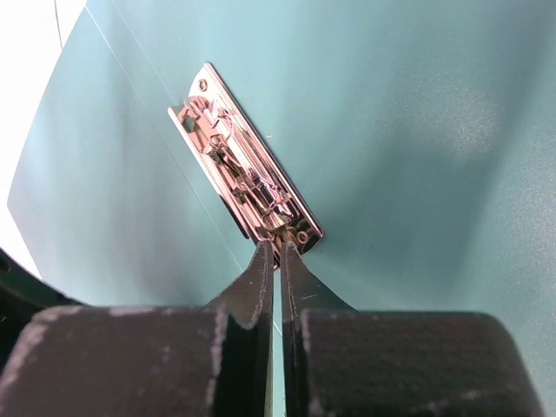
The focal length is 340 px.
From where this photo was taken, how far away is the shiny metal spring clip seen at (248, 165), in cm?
16.2 centimeters.
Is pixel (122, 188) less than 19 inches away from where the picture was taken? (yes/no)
Yes.
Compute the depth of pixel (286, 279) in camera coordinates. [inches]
4.0 inches.
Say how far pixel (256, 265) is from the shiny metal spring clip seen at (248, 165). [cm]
6.3 centimeters.
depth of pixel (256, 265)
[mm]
113 millimeters.
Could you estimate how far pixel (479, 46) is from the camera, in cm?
10.7 centimeters.
